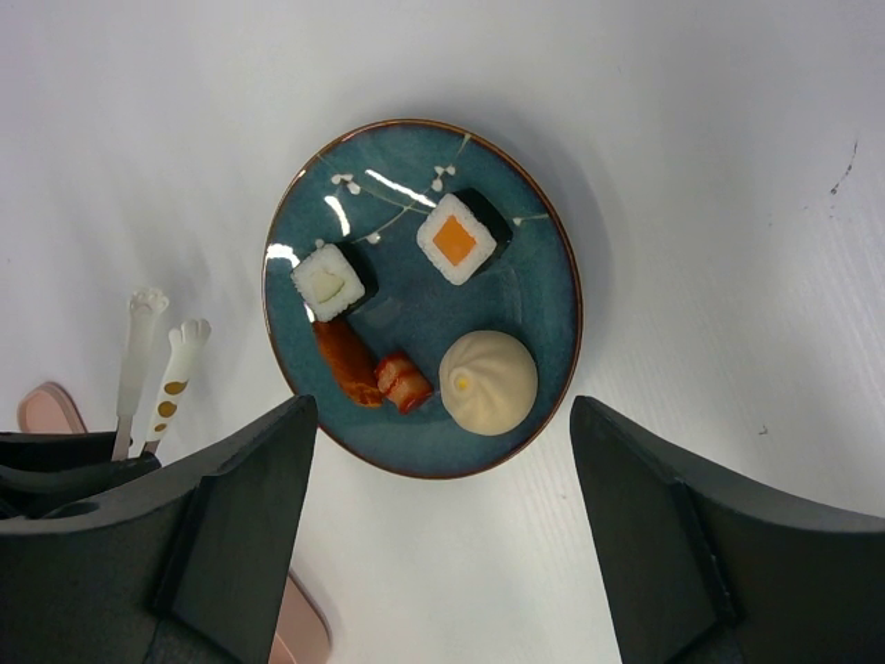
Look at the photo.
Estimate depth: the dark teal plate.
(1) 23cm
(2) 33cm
2
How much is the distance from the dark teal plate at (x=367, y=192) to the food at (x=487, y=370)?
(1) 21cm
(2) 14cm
2
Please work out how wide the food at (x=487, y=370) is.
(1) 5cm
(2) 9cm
1
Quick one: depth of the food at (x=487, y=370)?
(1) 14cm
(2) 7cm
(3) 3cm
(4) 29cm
4
